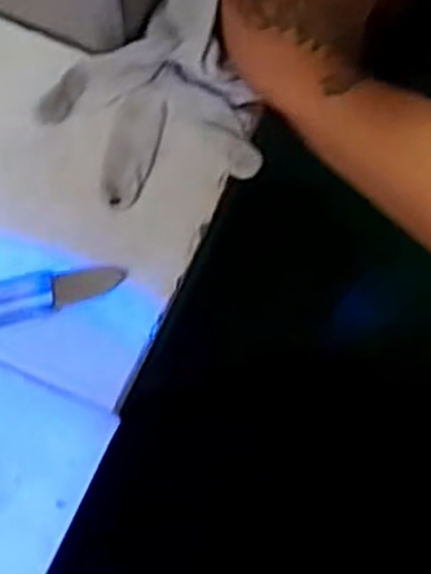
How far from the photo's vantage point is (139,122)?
520 millimetres

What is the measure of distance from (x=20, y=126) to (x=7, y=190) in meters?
0.043

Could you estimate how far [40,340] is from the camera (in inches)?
19.51

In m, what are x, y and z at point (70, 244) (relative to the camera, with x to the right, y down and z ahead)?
(-0.087, -0.025, 0.509)

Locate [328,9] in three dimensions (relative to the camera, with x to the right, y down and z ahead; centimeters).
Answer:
(6.5, -16.0, 50.1)

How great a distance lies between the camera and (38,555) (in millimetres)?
465

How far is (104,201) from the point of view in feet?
1.686

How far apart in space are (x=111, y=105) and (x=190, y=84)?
0.165ft

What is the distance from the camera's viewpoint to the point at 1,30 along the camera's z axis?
1.782 ft

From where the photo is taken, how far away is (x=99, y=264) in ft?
1.650

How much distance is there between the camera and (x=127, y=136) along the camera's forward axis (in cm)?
51.8

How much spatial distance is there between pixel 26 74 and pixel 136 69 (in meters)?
0.074

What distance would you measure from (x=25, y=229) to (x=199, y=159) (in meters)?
0.114

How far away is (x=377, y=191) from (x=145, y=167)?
136 millimetres

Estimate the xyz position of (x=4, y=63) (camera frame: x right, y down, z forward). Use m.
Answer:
(-0.134, -0.142, 0.537)

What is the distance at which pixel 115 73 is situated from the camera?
0.519m

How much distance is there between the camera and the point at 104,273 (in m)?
0.500
